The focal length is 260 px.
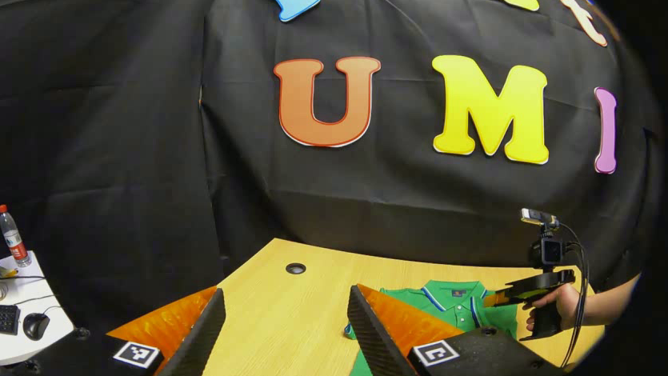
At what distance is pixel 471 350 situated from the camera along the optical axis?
64 millimetres

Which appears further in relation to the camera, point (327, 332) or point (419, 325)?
point (327, 332)

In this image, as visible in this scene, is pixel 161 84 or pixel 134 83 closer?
pixel 134 83

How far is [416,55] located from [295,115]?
393mm

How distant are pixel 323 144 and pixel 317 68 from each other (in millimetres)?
251

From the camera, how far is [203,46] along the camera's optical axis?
2.136ft

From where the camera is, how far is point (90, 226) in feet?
1.386

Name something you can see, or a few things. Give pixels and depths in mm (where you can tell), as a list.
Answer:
- shirt [462,299]: 480 mm
- white desk [10,343]
- bottle [14,238]
- mouse [36,326]

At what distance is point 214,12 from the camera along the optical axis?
0.620 meters

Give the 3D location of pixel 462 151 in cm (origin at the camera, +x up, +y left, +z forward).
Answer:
(10.2, -33.2, 59.0)

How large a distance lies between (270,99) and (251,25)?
32.1 cm

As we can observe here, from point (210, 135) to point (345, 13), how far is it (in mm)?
611

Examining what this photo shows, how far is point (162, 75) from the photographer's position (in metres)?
0.541

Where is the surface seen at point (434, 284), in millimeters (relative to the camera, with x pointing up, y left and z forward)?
(-255, -248, 538)

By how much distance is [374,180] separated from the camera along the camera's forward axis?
0.670 m

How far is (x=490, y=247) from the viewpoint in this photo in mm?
609

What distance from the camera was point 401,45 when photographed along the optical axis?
58.2cm
